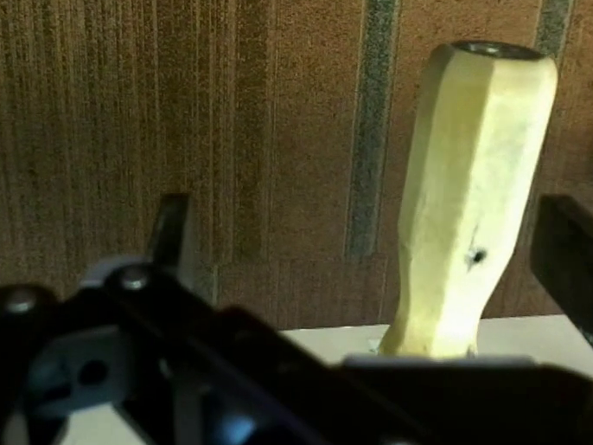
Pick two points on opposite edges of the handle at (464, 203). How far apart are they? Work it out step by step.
Real size ≈ 3.5 cm
Edges: (402, 189), (522, 216)
Size in the image = √((522 − 402)² + (216 − 189)²) = 123 px
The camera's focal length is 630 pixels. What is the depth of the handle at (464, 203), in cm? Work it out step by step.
Depth = focal length × real size ÷ size in the image = 630 × 3.5 ÷ 123 = 17.9 cm
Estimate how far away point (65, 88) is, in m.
1.003
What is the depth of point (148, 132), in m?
1.053
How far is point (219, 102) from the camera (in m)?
1.054
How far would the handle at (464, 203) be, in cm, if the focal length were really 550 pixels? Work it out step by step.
Depth = focal length × real size ÷ size in the image = 550 × 3.5 ÷ 123 = 15.7 cm
